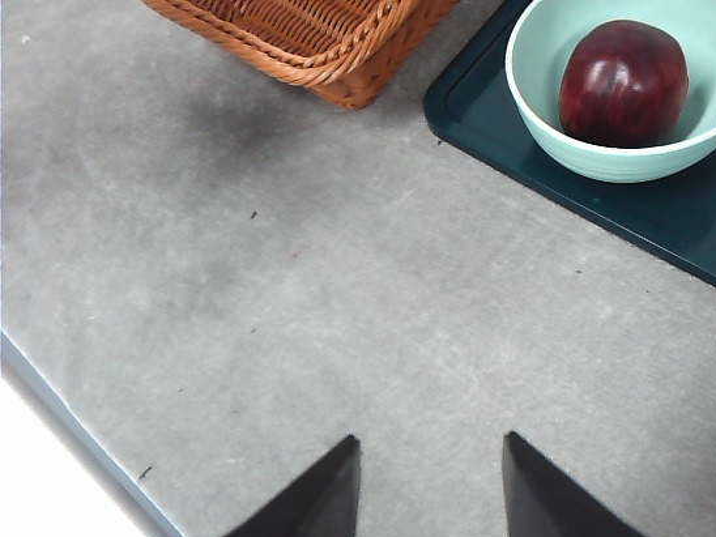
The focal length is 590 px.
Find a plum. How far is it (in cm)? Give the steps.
Location: (623, 81)
Endpoints: (565, 70), (685, 100)
Apparent size = √((685 − 565)² + (100 − 70)²) = 124 px
Actual size ≈ 5.9 cm
Distance = focal length × actual size ÷ apparent size = 590 × 5.9 ÷ 124 = 28.1 cm
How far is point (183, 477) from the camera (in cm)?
30.5
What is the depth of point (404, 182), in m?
0.347
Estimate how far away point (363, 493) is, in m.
0.283
